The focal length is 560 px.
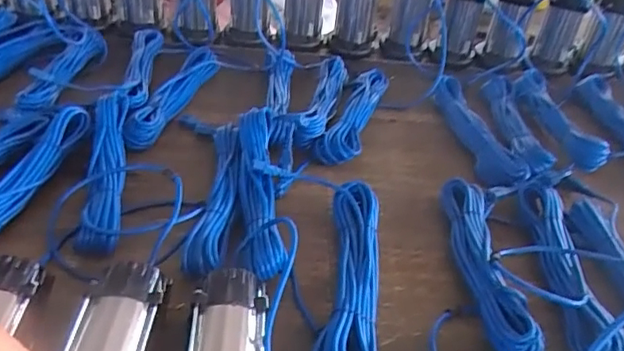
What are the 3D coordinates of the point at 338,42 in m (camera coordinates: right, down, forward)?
(0.063, -0.315, 1.322)

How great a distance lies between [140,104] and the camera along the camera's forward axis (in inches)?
41.09

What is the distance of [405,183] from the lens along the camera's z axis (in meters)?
0.989

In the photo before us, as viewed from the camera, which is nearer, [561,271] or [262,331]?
[262,331]

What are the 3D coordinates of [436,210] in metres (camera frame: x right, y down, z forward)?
(0.205, 0.058, 0.918)

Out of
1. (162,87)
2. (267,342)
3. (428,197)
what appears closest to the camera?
(267,342)

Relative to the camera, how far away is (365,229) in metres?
0.806

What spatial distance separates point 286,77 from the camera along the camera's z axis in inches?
45.75

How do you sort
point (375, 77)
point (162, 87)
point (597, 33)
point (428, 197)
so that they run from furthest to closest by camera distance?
1. point (597, 33)
2. point (375, 77)
3. point (162, 87)
4. point (428, 197)

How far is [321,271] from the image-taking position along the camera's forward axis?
0.808 metres

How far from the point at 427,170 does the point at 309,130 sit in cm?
23.0

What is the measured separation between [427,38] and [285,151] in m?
0.571

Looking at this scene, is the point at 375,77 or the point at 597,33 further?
the point at 597,33

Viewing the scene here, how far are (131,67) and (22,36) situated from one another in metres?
0.285

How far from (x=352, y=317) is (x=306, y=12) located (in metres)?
0.846

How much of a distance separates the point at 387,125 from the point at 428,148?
0.345ft

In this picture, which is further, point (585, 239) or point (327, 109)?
point (327, 109)

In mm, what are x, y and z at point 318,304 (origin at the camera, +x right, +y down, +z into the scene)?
(9, 178, 768)

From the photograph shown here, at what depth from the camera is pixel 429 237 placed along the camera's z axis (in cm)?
87.0

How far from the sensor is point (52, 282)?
673mm

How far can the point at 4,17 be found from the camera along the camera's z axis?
1.256m

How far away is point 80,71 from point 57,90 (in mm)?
184

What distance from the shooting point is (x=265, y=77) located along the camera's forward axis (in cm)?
119.5
